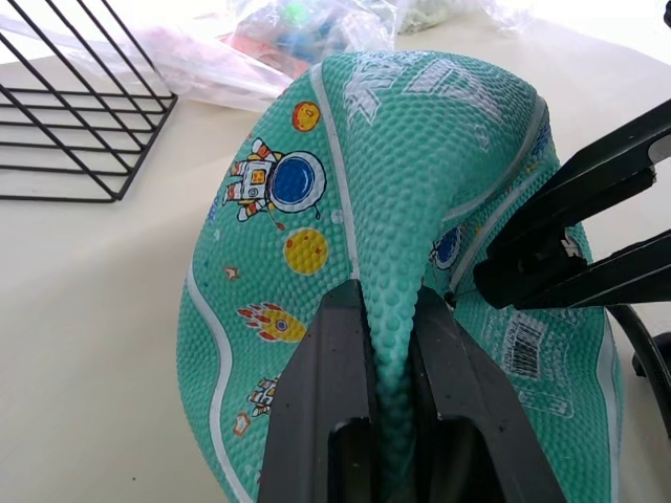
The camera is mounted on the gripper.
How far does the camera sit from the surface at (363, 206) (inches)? 3.3 inches.
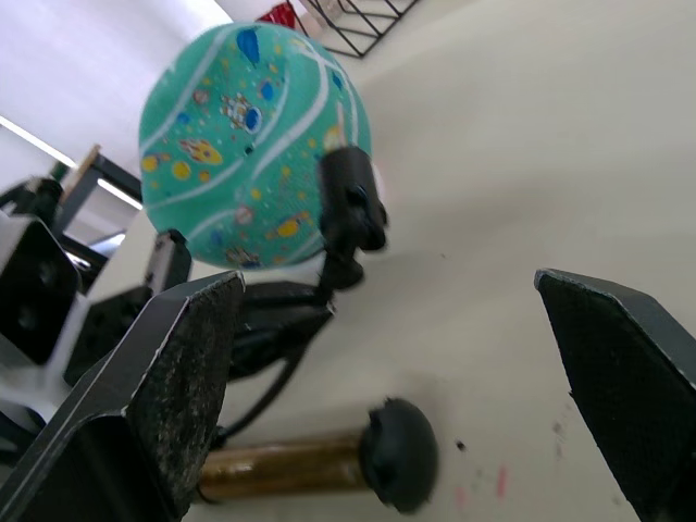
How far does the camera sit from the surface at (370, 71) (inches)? 17.5 inches.
